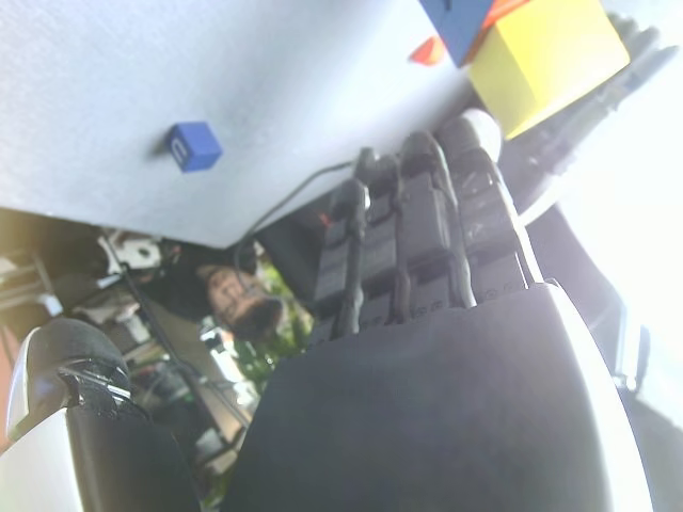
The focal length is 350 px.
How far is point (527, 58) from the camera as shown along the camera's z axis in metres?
0.22

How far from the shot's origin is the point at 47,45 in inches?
7.33

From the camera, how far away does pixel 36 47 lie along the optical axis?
183 mm

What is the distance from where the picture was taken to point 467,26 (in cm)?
23.6
